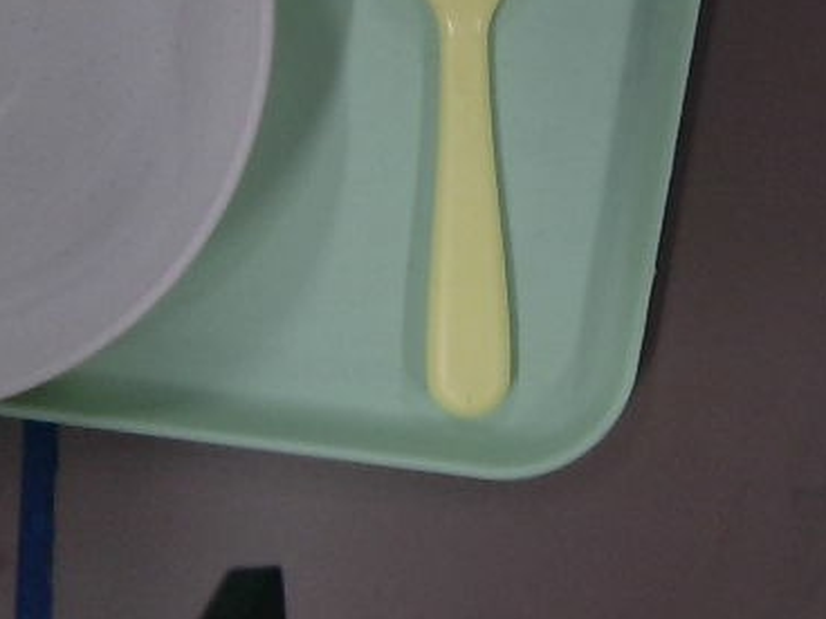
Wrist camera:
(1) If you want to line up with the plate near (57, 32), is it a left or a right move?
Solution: left
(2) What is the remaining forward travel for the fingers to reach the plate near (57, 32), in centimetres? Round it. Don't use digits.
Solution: twelve centimetres
